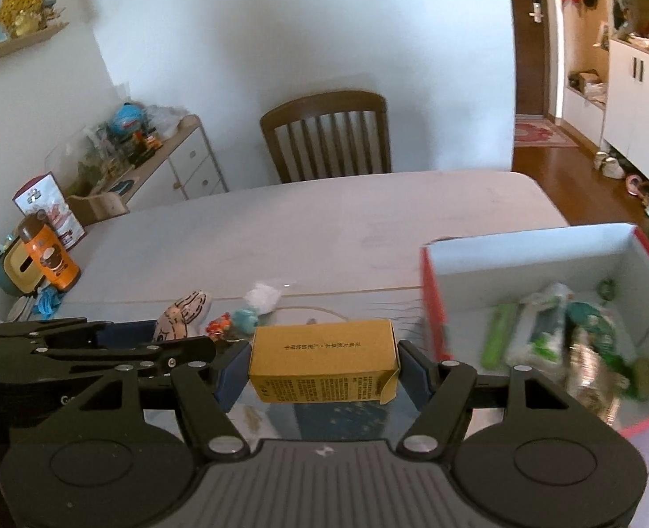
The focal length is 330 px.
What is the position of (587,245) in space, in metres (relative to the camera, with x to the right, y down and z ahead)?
(0.300, -0.021, 0.284)

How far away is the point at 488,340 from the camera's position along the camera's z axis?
1.021 ft

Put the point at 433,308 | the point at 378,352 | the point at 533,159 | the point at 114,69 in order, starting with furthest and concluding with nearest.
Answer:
the point at 533,159 > the point at 114,69 > the point at 433,308 > the point at 378,352

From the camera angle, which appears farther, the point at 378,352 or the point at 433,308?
the point at 433,308

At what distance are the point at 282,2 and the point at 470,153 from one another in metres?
0.910

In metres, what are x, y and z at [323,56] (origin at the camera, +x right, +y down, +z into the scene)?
(-0.006, -0.697, 0.948)

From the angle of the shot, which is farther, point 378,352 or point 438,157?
point 438,157

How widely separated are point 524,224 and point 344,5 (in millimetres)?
891

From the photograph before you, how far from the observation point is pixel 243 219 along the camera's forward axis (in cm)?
58.8

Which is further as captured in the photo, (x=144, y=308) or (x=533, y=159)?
(x=533, y=159)

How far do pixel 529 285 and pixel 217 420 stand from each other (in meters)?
0.372

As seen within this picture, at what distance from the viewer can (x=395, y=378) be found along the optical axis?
11.1cm

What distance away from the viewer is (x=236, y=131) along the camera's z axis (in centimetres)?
114.1

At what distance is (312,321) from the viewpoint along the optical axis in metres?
0.392

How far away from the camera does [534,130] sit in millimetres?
2084

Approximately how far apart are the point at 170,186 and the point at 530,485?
1097mm

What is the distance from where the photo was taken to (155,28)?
0.824 meters

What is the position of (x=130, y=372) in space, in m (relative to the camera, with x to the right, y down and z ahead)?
(-0.054, 0.030, 0.076)

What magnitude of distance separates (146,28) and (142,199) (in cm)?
67.5

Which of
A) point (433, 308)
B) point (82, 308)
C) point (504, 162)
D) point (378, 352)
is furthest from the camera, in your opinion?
point (504, 162)

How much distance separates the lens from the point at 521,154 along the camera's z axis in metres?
1.868

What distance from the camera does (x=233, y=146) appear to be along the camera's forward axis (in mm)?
1187

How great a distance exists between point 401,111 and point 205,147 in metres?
0.755
